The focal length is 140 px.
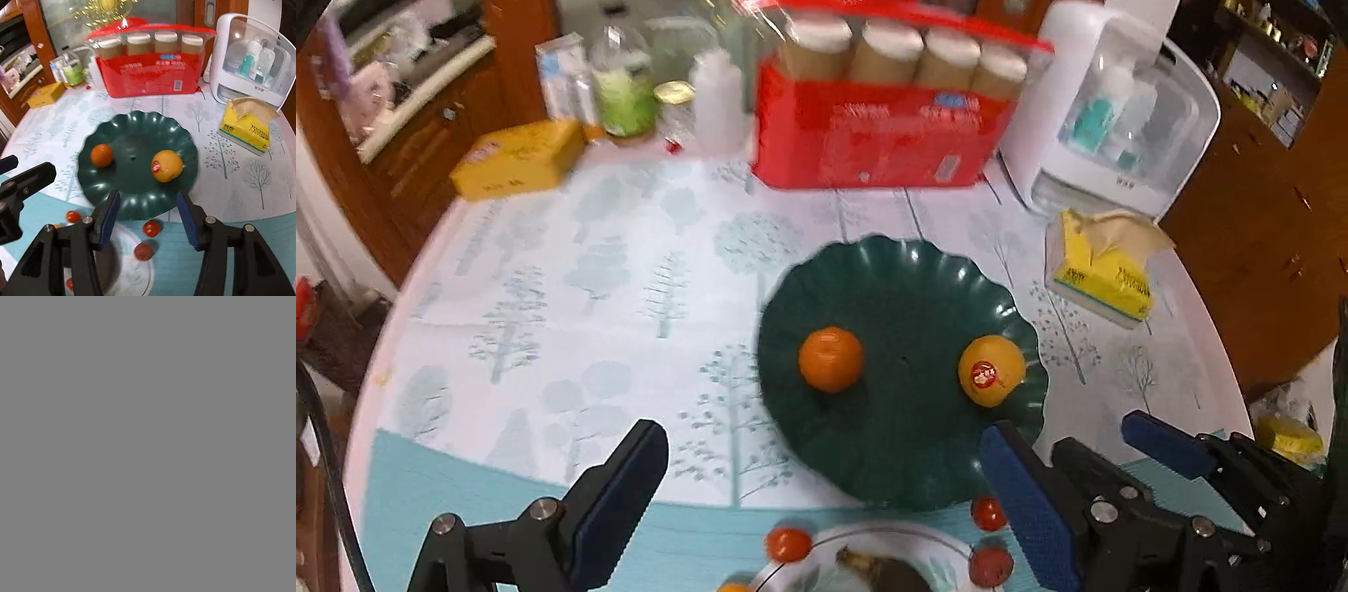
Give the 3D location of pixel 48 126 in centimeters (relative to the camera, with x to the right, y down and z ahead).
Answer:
(-33.6, -7.7, 37.7)

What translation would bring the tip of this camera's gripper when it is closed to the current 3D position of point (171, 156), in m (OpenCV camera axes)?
(0.037, -0.031, 0.098)

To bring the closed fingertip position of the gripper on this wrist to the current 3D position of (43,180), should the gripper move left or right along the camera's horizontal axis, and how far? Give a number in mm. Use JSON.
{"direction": "left", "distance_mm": 85}

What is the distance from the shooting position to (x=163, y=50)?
0.902 ft

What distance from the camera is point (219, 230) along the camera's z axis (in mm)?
61

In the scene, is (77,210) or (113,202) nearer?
(113,202)

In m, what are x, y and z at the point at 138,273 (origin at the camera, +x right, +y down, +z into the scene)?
(-0.017, 0.208, 0.161)

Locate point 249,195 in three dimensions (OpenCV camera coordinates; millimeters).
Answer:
(209, 94, 219)

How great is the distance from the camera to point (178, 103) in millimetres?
378

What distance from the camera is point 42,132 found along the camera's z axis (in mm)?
364

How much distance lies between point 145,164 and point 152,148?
40mm

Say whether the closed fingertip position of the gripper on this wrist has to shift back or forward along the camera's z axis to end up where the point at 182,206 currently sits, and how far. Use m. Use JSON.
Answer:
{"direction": "back", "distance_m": 0.030}

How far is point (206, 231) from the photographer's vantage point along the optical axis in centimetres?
6.4

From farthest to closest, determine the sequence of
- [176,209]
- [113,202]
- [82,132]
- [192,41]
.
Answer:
[82,132] > [192,41] > [176,209] > [113,202]

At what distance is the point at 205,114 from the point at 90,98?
36.9 cm

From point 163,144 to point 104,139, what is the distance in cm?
13.3

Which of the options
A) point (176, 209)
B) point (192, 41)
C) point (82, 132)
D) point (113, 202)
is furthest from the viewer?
point (82, 132)

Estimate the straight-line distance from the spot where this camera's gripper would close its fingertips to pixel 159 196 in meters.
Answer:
0.11

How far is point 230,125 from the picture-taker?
0.27 meters

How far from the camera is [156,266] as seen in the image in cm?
16.8

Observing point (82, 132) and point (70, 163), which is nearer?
point (70, 163)

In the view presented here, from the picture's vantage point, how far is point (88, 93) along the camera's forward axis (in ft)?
1.48

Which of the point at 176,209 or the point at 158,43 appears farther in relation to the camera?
the point at 158,43

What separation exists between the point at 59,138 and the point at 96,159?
0.623 ft

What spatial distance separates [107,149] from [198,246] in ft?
0.77

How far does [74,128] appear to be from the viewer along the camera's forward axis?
35.3 centimetres

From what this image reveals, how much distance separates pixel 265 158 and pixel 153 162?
0.29 meters
